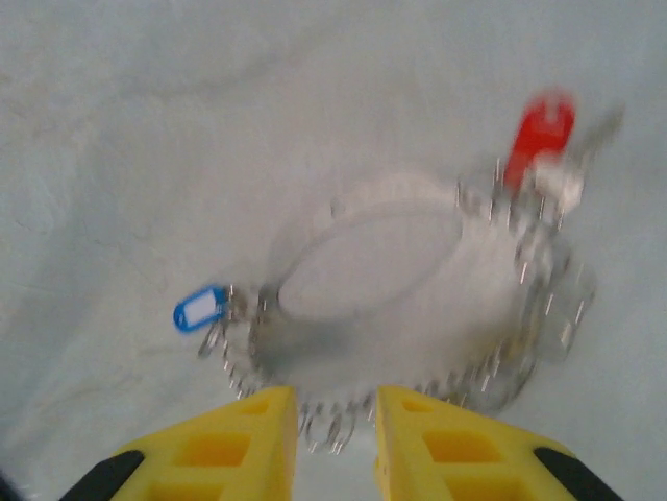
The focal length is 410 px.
How wide is the blue-tagged key from the gripper's point of view (centimetres)?

~2.4 cm.

Tell me the distance between the blue-tagged key at (202, 307) and the red tag at (547, 124). Use centimetres.

~22.4 cm.

How far from the camera would you say the red tag is (centimetres)?

~18.8 cm.

